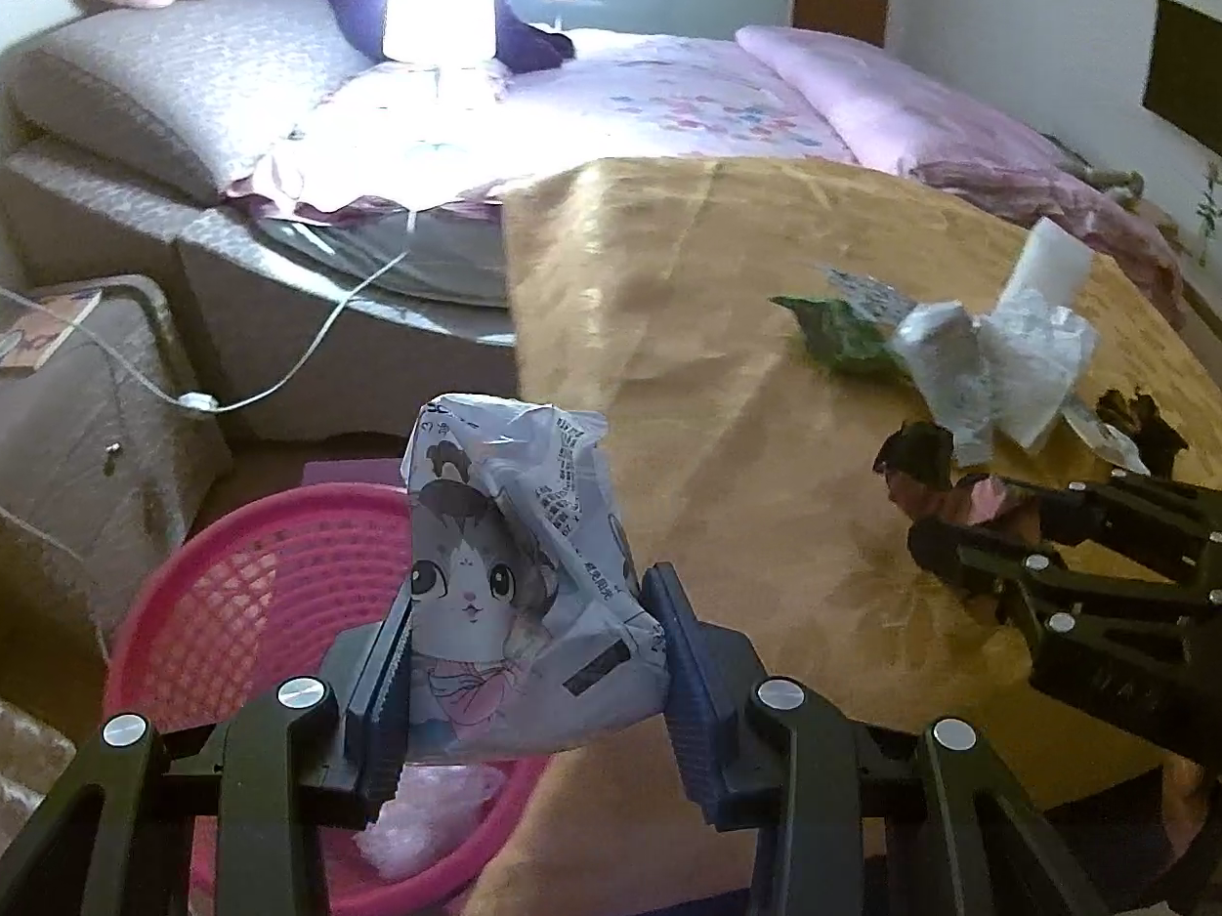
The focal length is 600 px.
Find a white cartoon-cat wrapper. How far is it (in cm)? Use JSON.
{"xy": [538, 650], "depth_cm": 9.7}
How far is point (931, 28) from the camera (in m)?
2.57
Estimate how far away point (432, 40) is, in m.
0.73
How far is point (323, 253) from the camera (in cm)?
83.6
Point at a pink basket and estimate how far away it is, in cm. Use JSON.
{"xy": [311, 562], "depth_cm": 30.5}
